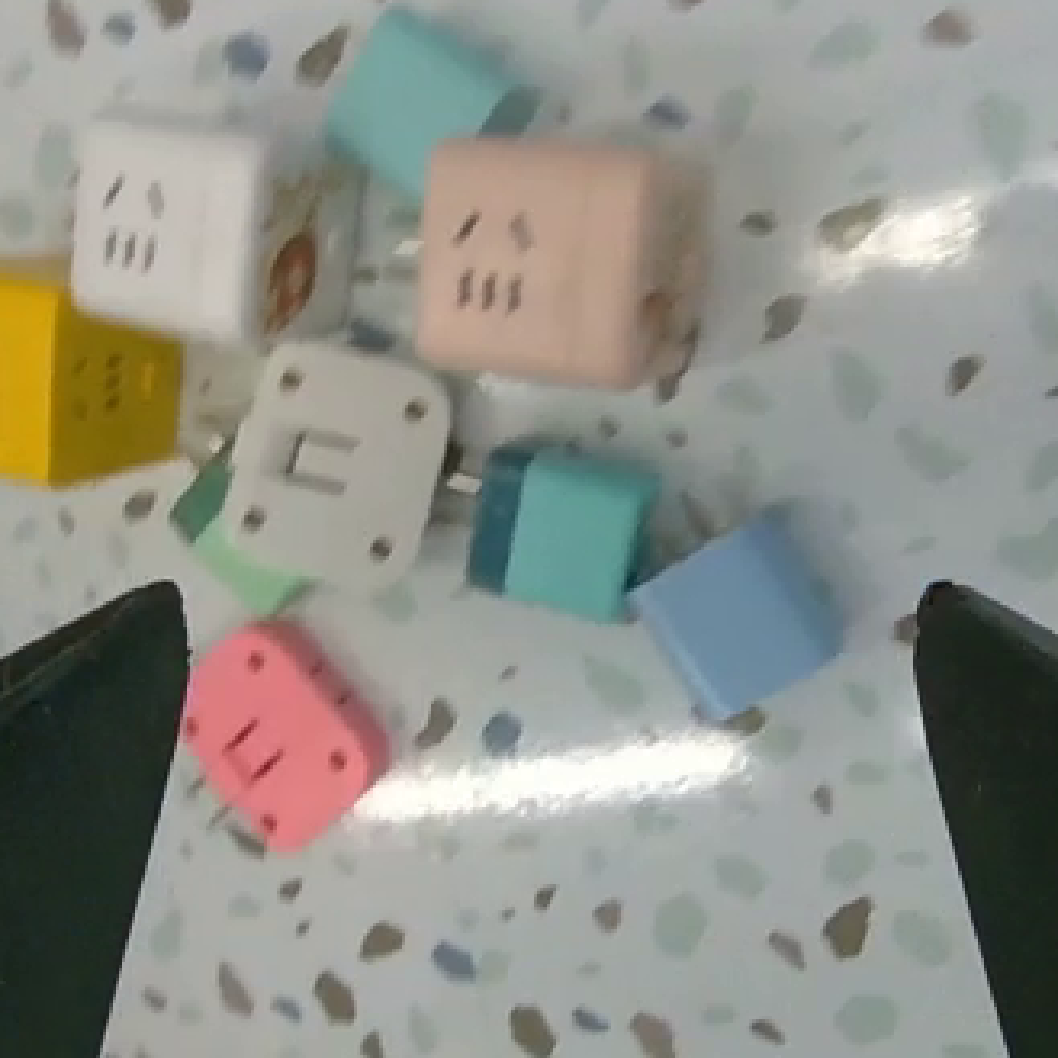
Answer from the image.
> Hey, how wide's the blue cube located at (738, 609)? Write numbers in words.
four centimetres
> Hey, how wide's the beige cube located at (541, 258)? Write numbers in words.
eight centimetres
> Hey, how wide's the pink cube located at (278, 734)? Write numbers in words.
seven centimetres
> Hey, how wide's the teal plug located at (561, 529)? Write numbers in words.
five centimetres
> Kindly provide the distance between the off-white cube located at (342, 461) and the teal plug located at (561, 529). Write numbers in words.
seven centimetres
